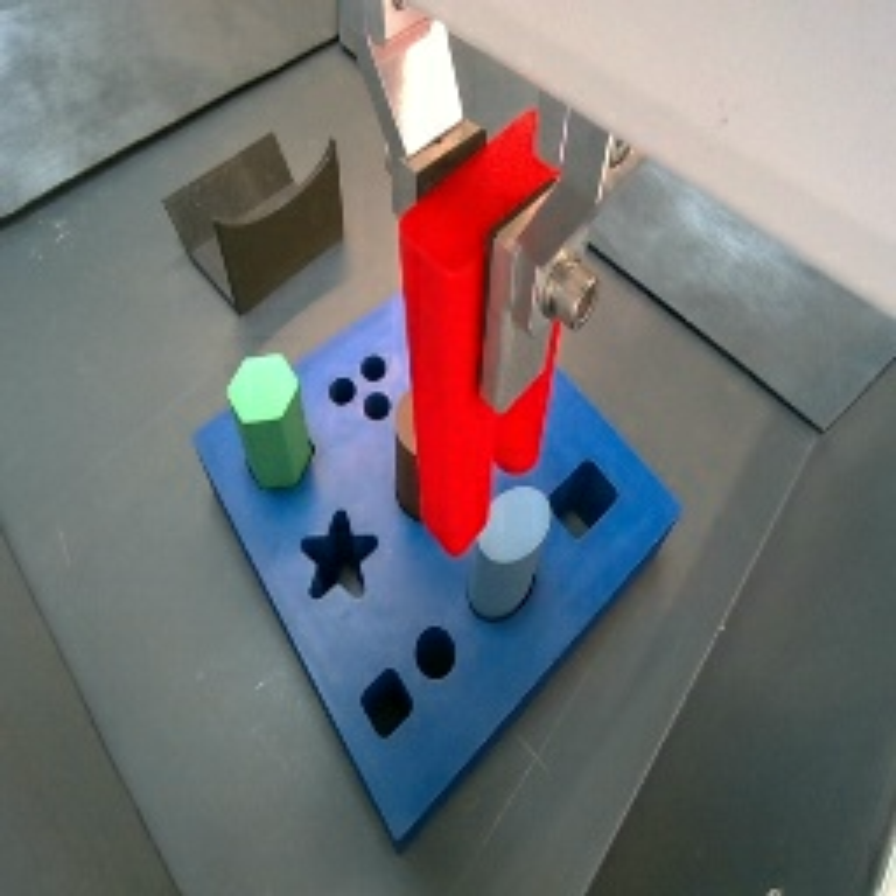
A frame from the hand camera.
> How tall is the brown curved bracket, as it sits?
67 mm
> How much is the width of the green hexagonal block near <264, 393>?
35 mm
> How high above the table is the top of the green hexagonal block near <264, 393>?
100 mm
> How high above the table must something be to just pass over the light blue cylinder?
100 mm
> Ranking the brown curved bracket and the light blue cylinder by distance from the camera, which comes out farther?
the brown curved bracket
